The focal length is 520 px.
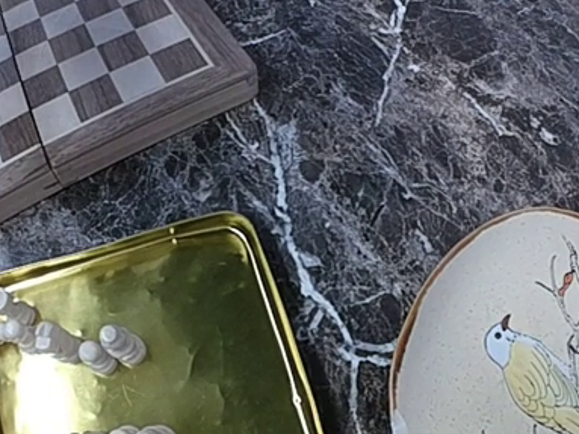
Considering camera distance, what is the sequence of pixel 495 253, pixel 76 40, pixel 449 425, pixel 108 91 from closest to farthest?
pixel 449 425, pixel 495 253, pixel 108 91, pixel 76 40

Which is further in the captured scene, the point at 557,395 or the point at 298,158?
the point at 298,158

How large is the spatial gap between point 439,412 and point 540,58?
288mm

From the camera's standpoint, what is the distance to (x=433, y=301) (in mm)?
253

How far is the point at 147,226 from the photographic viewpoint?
29.8cm

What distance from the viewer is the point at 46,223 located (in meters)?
0.298

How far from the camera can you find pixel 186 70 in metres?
0.320

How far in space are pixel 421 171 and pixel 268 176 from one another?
9.6 cm

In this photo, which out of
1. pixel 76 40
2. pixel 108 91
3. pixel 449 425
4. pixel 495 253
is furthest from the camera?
pixel 76 40

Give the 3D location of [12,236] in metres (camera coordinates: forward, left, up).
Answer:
(0.293, 0.173, -0.013)

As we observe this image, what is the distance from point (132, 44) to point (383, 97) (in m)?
0.176

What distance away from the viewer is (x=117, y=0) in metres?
0.353

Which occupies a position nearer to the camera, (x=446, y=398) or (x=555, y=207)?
(x=446, y=398)

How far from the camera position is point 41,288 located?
0.903 feet

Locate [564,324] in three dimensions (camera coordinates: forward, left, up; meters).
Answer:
(0.262, -0.156, -0.062)

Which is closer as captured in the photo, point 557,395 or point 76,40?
point 557,395

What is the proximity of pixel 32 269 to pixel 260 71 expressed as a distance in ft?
0.658

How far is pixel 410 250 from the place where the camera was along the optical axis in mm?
294

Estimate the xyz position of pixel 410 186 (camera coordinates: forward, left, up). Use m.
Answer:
(0.313, -0.074, 0.018)

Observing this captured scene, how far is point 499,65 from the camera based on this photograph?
1.189 ft

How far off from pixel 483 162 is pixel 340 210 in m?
0.103

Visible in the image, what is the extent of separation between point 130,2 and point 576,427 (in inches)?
15.95

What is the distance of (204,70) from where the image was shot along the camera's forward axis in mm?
320
